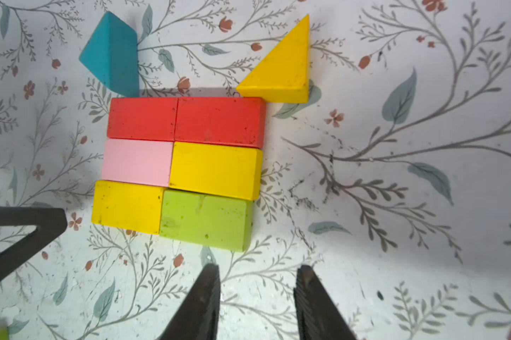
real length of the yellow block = 6.2 centimeters
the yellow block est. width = 3.0 centimeters
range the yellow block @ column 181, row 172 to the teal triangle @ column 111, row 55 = 9.7 centimeters
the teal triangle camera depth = 17.3 centimeters
